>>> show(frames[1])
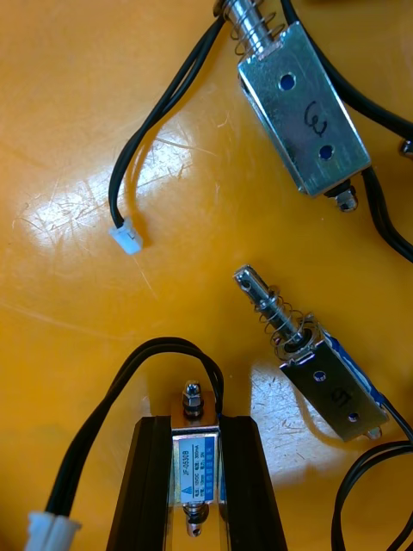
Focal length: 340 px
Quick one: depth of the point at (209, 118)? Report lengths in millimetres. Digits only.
80

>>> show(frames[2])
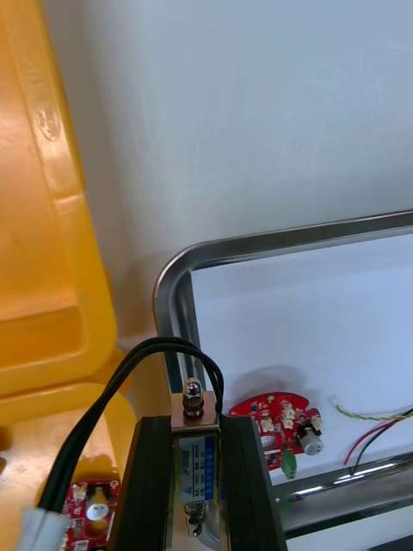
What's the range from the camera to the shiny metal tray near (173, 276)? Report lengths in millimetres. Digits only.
211

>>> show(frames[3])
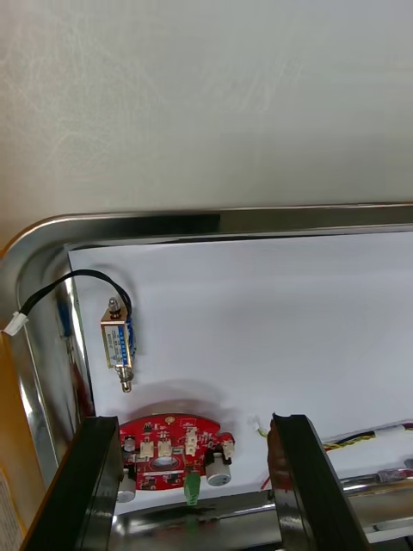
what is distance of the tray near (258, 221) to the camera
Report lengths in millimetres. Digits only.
153

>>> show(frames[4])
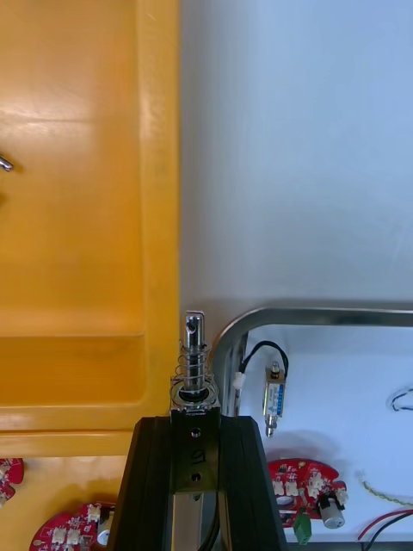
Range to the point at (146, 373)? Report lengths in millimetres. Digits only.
165

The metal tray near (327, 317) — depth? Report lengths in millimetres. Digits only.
204

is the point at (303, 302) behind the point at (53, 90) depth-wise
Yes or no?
Yes

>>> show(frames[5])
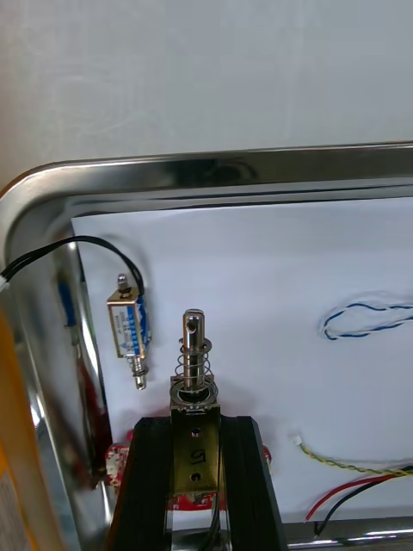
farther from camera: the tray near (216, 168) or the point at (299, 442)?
point at (299, 442)

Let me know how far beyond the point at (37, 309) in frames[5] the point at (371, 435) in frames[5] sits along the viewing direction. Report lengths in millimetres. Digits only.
54

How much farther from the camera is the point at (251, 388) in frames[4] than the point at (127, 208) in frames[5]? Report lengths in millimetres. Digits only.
96

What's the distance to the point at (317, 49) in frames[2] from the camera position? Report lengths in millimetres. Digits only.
225

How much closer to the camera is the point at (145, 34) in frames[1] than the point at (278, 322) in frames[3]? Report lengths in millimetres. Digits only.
133

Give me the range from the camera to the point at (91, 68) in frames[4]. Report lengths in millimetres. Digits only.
187

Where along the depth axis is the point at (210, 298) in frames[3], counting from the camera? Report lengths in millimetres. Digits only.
195

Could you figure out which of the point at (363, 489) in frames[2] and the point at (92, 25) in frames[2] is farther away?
point at (363, 489) in frames[2]

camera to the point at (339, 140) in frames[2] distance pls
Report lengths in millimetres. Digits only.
240

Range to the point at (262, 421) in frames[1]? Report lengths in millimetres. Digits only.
106

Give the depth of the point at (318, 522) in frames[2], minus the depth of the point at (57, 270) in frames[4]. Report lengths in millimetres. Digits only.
64

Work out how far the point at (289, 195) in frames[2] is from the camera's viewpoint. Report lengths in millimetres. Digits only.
243

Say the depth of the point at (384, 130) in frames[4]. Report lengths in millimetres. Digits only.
207

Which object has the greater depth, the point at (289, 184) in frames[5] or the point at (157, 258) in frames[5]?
point at (157, 258) in frames[5]

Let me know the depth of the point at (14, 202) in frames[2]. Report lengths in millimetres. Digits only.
213

